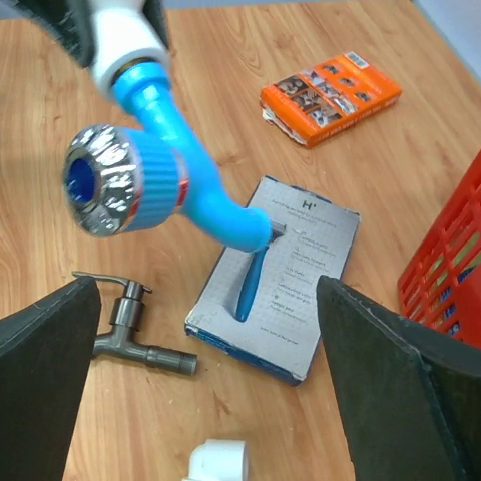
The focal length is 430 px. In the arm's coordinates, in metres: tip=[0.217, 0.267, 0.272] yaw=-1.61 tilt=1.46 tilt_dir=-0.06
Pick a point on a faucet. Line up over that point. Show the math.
Faucet: at (197, 195)
Spot straight below the gripper: (172, 425)
Offset right in the image ≈ 0.001 m
Offset up in the image ≈ 0.042 m
Image right, in the arm's axes = (cos(yaw), sin(yaw)) = (cos(-1.61), sin(-1.61)) = (-0.039, -0.999)
Image up, in the arm's axes = (-sin(yaw), cos(yaw)) = (0.999, -0.039)
Move = offset right × image right + offset up × image up = 0.001 × (-0.039, -0.999) + 0.042 × (0.999, -0.039) = (0.042, -0.003) m
Goal = tip + move = (0.217, 0.267) + (0.042, -0.003) = (0.259, 0.264) m
Length of the move = √(0.042² + (-0.003)²) = 0.042 m
Already lined up (within 0.02 m)? 0.042 ≥ 0.02, so no
